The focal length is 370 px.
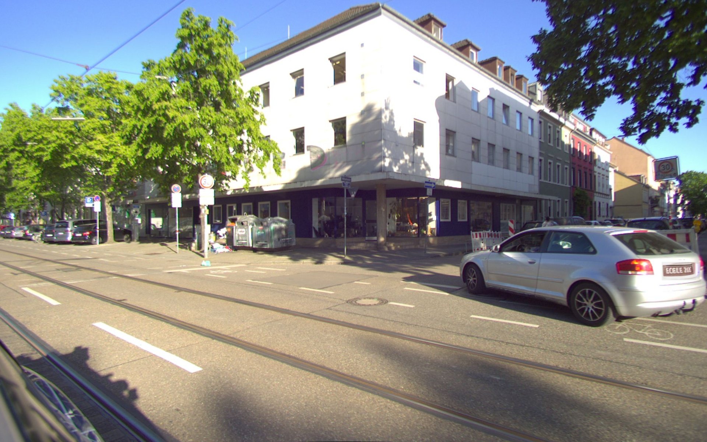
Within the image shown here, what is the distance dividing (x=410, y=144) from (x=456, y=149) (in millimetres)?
4868

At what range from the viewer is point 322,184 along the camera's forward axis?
17.8 metres

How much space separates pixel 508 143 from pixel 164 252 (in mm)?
24866

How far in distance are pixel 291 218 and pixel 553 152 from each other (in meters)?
27.7

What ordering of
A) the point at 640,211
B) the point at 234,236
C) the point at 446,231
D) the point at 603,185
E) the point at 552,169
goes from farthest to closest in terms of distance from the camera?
the point at 640,211, the point at 603,185, the point at 552,169, the point at 446,231, the point at 234,236

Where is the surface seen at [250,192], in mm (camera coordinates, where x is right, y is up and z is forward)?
(-5652, 1512, 21312)

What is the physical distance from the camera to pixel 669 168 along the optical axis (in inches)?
440

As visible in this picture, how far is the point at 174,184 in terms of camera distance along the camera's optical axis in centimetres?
2198

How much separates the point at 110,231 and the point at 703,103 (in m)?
32.2

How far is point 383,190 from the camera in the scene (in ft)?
57.9

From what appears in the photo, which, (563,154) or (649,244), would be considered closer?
(649,244)

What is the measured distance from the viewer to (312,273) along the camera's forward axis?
1132 centimetres

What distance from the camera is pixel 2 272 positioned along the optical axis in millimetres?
12484

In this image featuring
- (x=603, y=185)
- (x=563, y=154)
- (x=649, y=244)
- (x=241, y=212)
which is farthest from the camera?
(x=603, y=185)

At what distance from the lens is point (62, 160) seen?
2375 cm

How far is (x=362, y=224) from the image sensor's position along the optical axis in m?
20.7

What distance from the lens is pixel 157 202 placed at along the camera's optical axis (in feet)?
95.3

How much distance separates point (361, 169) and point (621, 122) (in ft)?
34.8

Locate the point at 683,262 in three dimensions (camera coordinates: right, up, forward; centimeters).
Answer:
(414, -51, 454)

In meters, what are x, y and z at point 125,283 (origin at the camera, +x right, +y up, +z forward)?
(-5.80, -1.60, 9.56)

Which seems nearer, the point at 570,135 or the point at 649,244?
the point at 649,244

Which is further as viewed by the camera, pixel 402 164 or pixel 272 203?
pixel 272 203

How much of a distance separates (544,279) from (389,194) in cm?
1468
